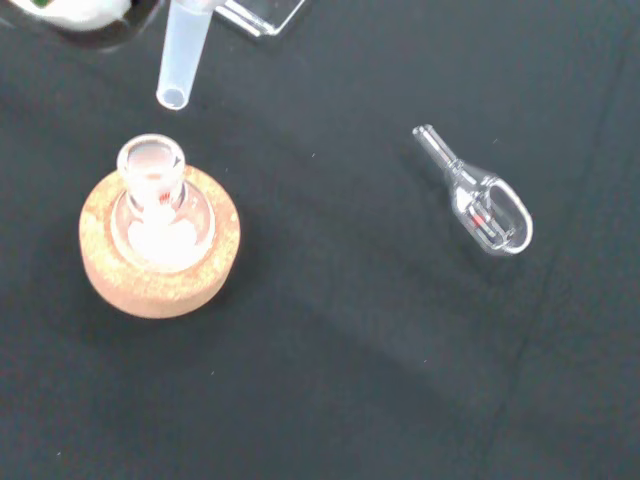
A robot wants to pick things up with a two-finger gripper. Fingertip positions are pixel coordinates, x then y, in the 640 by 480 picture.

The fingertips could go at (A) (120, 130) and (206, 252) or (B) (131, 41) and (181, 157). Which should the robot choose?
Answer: A

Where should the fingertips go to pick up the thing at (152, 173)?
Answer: [[71, 189], [224, 187]]

